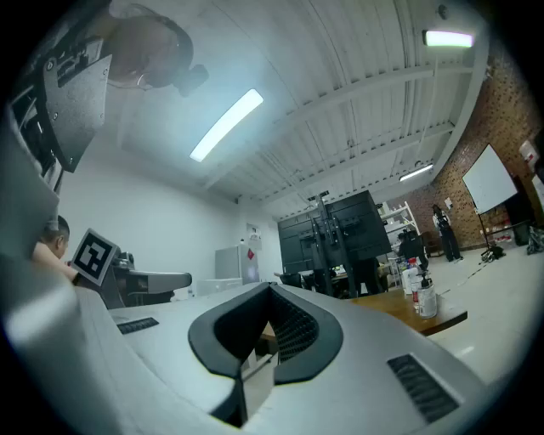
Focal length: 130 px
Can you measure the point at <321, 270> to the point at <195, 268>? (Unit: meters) 2.183
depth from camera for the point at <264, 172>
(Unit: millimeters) 2708
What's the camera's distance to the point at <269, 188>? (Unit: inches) 127.3
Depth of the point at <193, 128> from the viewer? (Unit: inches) 60.9
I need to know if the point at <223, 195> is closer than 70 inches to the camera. No
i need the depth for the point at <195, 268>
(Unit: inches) 71.9
